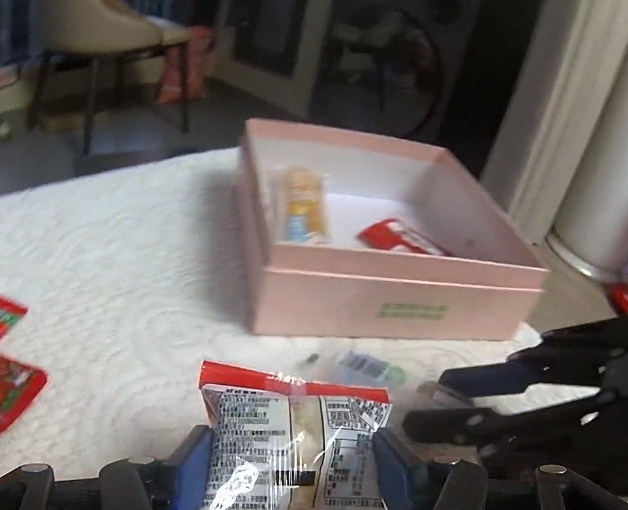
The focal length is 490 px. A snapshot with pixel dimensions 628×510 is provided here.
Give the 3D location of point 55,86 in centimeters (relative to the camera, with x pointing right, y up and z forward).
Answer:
(-103.9, 72.8, 173.2)

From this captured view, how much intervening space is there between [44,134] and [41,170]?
32.9 cm

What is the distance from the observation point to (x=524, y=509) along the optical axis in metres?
0.081

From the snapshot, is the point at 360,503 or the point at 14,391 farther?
the point at 14,391

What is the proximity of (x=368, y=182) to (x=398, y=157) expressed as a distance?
3.8cm

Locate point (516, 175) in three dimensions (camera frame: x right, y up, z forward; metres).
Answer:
(0.408, 0.169, 0.929)

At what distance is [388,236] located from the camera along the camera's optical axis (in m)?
0.425

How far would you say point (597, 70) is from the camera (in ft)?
3.426

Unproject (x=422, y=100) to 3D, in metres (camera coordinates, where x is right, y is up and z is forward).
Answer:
(0.359, 0.520, 1.551)

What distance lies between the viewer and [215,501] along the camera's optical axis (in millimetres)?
114

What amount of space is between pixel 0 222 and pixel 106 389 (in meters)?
0.207

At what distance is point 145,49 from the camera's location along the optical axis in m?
1.531

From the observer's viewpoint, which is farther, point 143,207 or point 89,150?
point 89,150

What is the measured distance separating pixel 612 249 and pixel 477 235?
1.444m

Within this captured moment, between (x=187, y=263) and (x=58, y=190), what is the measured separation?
161 mm

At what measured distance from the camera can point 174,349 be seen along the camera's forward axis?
0.282m

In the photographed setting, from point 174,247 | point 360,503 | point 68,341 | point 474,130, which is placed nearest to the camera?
point 360,503

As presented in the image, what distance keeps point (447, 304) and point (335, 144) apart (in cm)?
19.4

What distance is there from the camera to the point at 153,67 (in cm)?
207.0

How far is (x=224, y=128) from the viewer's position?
192.0 cm

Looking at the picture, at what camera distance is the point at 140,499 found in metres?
0.077

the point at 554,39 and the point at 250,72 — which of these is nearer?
the point at 554,39

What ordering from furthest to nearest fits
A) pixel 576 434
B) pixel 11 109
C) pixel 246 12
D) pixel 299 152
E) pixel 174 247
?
pixel 246 12 → pixel 11 109 → pixel 299 152 → pixel 174 247 → pixel 576 434
